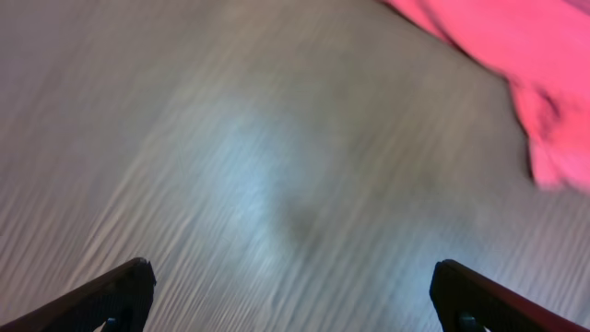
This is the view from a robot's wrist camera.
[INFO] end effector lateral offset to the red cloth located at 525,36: 19.3 cm right
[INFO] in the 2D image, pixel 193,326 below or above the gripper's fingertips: below
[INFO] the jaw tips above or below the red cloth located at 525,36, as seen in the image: below
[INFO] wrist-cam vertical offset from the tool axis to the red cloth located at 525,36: 6.6 cm up
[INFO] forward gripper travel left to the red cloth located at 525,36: 19.8 cm
